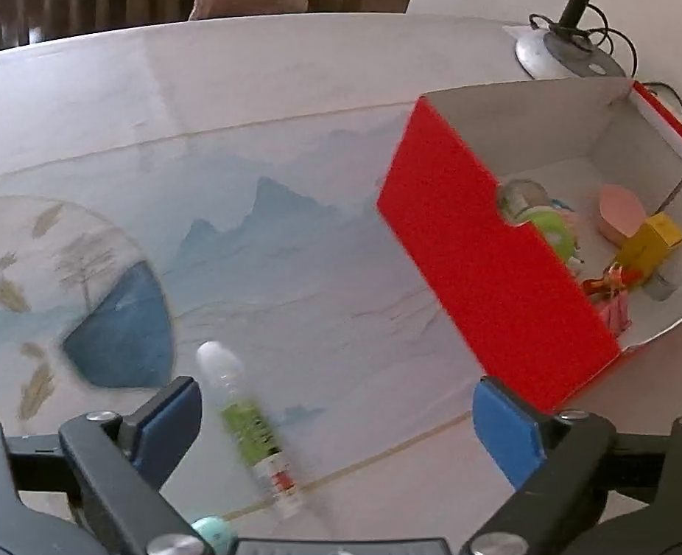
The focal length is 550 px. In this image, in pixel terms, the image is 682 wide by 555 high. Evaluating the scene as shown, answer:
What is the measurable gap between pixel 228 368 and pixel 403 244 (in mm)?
166

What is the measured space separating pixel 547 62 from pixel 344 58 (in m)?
0.259

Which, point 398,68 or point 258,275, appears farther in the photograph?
point 398,68

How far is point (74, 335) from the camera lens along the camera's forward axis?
30.7 centimetres

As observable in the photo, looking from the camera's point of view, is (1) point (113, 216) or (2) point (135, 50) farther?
(2) point (135, 50)

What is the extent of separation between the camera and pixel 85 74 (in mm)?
447

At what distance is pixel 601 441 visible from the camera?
0.090 meters

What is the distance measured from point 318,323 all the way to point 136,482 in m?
0.276

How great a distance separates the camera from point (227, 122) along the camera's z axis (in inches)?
17.56

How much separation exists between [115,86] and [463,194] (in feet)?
1.058

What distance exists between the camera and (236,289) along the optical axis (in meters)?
0.354

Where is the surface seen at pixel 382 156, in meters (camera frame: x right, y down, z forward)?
(0.035, -0.102, 0.462)

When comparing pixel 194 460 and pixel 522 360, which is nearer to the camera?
pixel 194 460

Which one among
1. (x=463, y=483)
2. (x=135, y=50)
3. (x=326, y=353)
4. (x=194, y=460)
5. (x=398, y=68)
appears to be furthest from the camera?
(x=398, y=68)

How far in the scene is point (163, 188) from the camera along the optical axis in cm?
38.9

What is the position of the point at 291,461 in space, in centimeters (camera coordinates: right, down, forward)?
(-2.8, 10.3, 29.6)

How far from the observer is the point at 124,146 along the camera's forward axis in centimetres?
40.5

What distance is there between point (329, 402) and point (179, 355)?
93 millimetres

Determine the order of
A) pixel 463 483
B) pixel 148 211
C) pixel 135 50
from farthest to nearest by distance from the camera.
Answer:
pixel 135 50, pixel 148 211, pixel 463 483

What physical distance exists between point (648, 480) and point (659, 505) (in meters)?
0.024

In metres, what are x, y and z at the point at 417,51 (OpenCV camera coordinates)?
(0.087, -0.255, 0.587)

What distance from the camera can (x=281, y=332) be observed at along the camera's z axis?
1.127ft

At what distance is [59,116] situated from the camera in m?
0.409
